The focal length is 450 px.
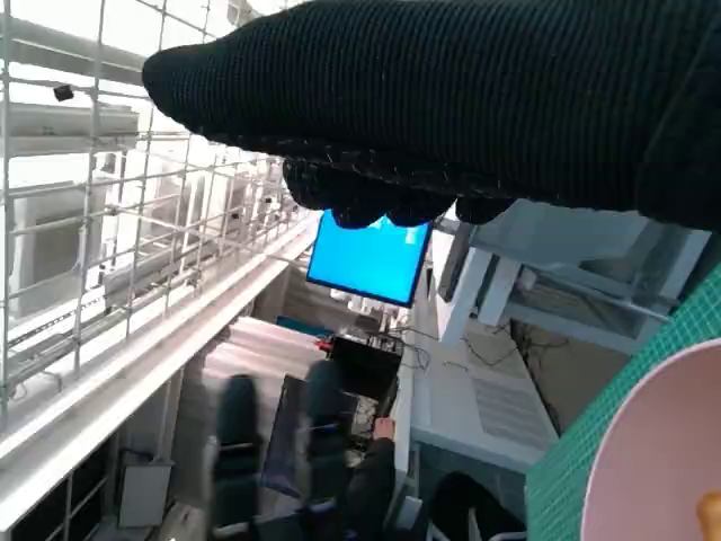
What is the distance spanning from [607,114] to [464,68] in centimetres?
1.9

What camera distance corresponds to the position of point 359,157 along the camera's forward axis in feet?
0.236

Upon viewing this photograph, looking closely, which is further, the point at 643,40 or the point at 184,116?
the point at 184,116

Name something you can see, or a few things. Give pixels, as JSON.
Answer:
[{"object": "seated person", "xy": [373, 473]}]

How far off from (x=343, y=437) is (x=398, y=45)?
18.4 centimetres

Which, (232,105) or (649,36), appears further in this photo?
(232,105)

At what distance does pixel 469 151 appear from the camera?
0.064 m

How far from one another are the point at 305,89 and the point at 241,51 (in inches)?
0.51

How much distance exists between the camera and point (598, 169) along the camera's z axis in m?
0.058

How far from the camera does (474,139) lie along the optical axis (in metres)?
0.063

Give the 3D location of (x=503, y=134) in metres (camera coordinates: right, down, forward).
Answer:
(0.019, -0.018, 0.061)

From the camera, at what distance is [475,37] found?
0.060 metres

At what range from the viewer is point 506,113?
0.060m

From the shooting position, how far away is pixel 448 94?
0.203 ft

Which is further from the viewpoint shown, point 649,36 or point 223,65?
point 223,65

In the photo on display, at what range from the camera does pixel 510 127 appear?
0.198 feet

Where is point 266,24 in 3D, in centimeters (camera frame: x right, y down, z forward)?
(-1.5, -3.9, 7.1)
